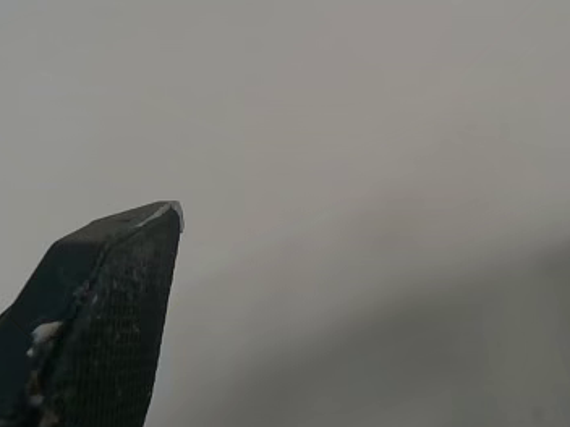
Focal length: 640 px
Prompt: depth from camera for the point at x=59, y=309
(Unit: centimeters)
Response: 6.9 cm.

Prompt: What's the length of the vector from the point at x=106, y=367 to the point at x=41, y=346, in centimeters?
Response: 1.1 cm.

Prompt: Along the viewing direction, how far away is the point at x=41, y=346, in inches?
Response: 2.6 in.

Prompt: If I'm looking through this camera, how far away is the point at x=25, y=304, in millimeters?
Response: 70 mm.

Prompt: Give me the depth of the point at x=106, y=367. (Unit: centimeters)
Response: 7.5 cm.

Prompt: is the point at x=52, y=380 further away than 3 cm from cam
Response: Yes.

